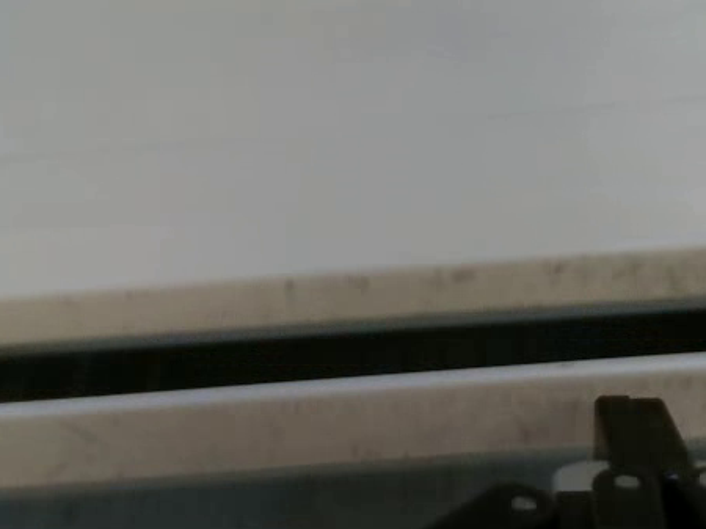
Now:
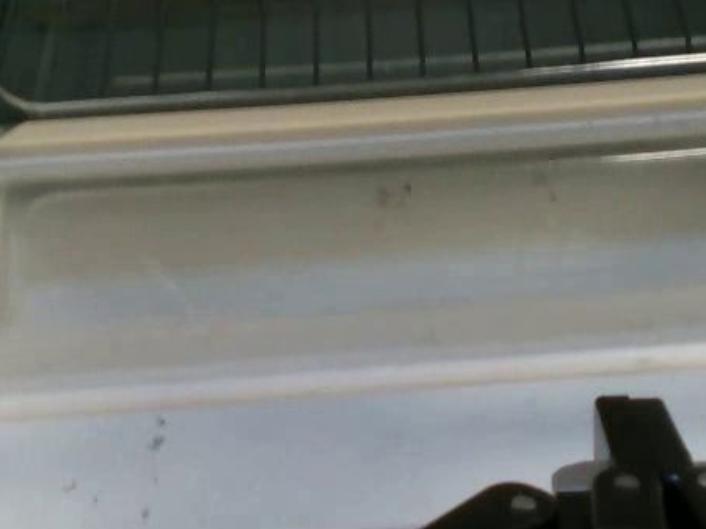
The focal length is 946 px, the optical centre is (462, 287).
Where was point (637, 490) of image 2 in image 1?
on the gripper
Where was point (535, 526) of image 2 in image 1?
on the gripper
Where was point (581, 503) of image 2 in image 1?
on the gripper
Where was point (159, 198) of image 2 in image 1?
out of view
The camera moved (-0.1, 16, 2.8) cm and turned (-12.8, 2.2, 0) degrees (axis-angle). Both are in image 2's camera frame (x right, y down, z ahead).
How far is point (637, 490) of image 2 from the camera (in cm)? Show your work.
Match in image 1: it moves with the camera, so can't triangulate
Depth by eye: about 13.4 cm
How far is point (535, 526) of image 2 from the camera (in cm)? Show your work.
Match in image 1: it moves with the camera, so can't triangulate
Depth by eye: about 12.7 cm
